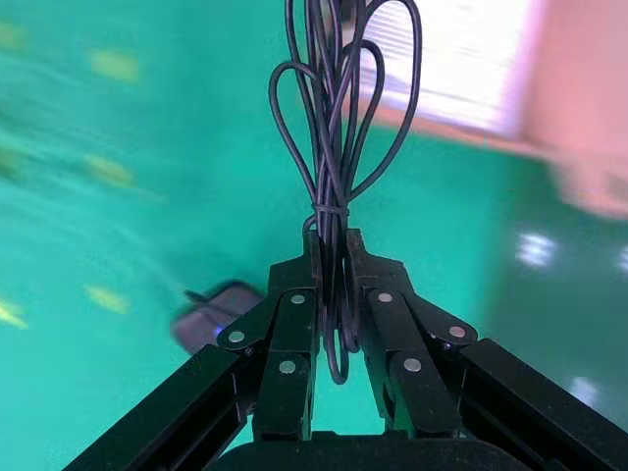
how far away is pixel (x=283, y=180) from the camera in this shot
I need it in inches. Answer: 11.0 in.
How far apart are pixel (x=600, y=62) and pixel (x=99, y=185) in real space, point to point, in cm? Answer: 34.8 cm.
